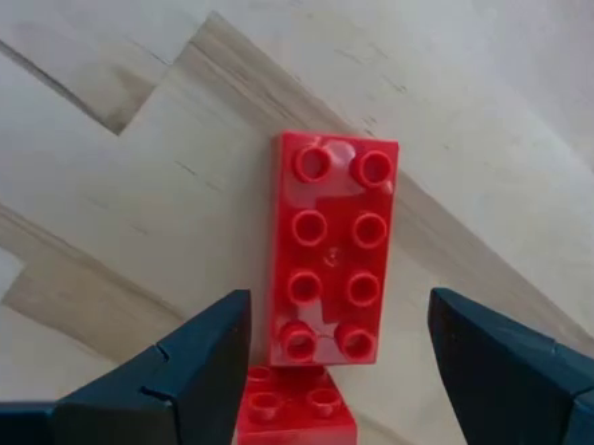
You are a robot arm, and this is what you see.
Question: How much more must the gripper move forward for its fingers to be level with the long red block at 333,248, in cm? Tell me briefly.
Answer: The approach-axis offset between the TCP and the long red block at 333,248 is 1.3 centimetres.

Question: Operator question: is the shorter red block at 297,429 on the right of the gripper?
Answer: No.

